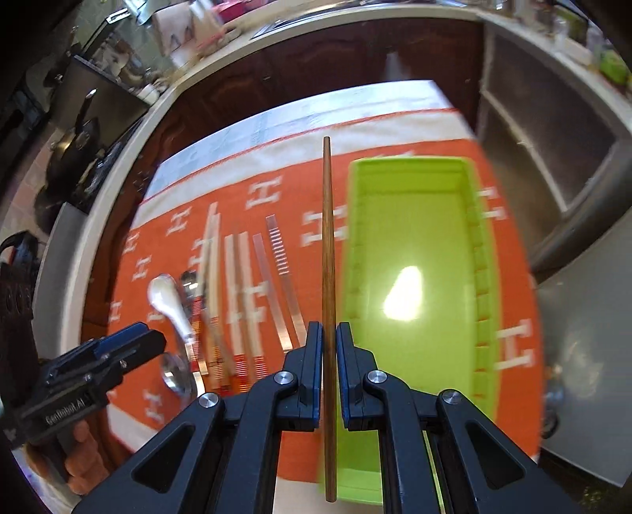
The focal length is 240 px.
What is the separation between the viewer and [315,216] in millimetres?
267

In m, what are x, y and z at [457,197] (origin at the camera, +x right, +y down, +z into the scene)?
(0.139, -0.078, 0.223)

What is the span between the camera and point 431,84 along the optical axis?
1.050 ft

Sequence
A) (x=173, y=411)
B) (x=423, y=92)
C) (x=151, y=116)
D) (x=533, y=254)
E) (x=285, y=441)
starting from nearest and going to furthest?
(x=285, y=441) → (x=173, y=411) → (x=423, y=92) → (x=151, y=116) → (x=533, y=254)

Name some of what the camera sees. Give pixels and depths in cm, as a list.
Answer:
- green tray (415, 237): 22.3 cm

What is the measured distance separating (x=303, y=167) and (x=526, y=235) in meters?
0.764

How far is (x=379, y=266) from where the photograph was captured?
0.223 m

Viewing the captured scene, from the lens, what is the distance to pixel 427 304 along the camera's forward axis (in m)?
0.199

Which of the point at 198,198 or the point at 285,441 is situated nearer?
the point at 285,441

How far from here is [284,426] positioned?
0.209 ft

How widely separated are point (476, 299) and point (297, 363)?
0.170 meters

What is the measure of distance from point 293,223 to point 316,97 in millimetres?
297

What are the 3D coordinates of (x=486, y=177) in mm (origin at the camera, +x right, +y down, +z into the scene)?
(188, -109, 223)

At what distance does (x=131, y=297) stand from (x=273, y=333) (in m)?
0.313

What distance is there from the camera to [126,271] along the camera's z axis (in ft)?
1.191

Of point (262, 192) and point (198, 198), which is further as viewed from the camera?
point (198, 198)

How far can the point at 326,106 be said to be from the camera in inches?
13.98

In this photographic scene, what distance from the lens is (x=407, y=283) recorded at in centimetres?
21.1
